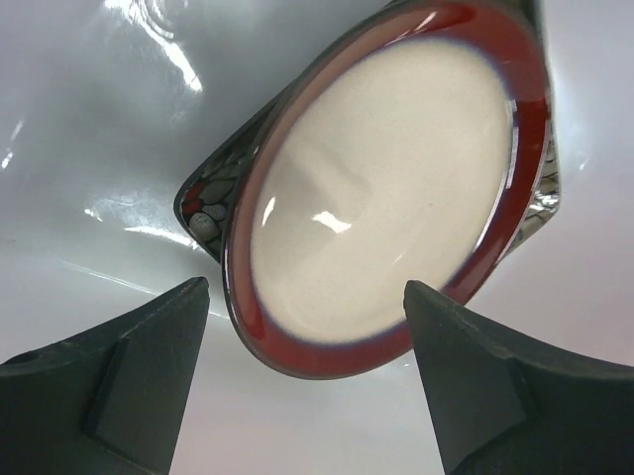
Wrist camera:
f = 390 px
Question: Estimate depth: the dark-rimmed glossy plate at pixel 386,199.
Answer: ~193mm.

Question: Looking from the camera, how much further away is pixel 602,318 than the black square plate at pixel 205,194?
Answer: ~120mm.

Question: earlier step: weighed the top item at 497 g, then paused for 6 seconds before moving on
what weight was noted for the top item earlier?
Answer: it was 497 g

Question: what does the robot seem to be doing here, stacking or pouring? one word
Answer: stacking

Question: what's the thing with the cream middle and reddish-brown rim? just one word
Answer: plate

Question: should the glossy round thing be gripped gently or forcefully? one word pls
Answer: gently

